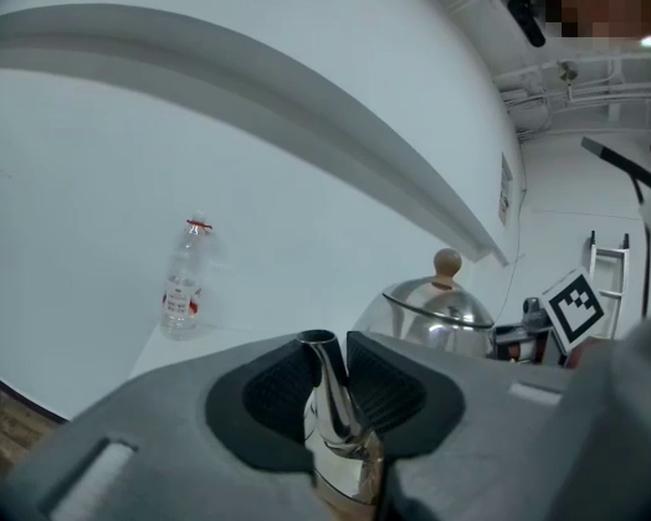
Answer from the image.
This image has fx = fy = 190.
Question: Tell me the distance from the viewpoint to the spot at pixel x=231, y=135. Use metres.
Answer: 0.38

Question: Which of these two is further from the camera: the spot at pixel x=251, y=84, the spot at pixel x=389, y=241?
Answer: spot at pixel x=389, y=241

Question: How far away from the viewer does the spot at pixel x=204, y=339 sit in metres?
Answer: 0.41

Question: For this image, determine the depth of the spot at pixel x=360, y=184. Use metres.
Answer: 0.57

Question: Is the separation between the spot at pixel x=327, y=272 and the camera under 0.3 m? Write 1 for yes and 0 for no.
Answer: 0

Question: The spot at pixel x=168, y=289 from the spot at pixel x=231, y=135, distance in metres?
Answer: 0.40

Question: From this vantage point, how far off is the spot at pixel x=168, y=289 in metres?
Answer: 0.35

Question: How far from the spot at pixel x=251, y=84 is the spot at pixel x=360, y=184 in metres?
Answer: 0.43

